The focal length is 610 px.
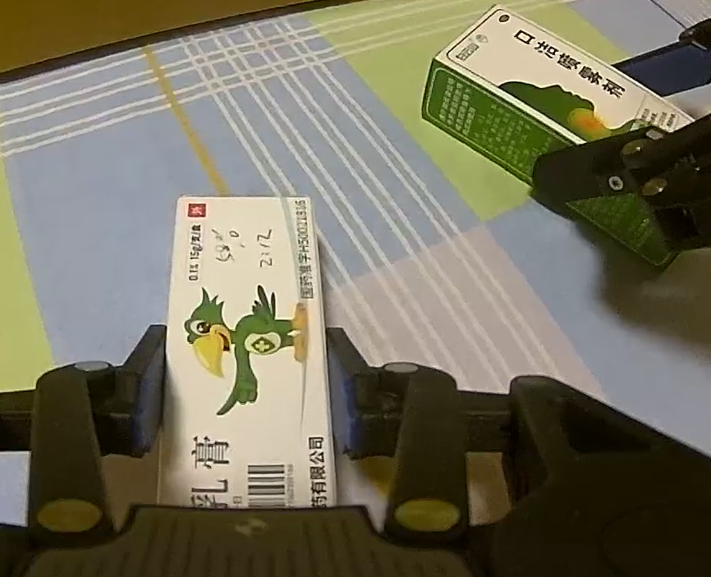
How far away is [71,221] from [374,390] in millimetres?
145

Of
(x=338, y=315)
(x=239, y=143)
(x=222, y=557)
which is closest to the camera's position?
(x=222, y=557)

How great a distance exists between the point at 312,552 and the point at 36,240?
17.3 centimetres

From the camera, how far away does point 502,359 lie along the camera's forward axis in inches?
7.80

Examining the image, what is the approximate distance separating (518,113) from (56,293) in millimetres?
167

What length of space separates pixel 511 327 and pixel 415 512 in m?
0.14

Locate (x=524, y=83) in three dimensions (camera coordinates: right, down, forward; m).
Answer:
(0.061, -0.070, 0.202)

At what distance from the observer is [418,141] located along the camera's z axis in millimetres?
243

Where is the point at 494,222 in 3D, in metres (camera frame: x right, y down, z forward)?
(0.053, -0.023, 0.227)

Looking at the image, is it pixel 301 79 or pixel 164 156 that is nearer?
pixel 164 156

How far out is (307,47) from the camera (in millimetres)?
264

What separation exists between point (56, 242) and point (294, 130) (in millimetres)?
102

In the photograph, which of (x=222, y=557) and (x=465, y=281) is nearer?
(x=222, y=557)

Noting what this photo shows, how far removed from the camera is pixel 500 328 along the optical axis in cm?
20.3

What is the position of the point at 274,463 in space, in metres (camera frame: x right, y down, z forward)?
(-0.016, 0.036, 0.122)

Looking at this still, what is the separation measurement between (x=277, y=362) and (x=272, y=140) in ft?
0.41

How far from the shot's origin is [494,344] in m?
0.20

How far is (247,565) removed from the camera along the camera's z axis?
58mm

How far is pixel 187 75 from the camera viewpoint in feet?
0.80

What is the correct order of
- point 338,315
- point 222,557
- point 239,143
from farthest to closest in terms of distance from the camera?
point 239,143 > point 338,315 > point 222,557

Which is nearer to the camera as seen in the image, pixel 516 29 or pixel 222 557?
pixel 222 557

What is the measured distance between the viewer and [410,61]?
0.27 meters

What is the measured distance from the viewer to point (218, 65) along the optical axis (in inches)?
9.79
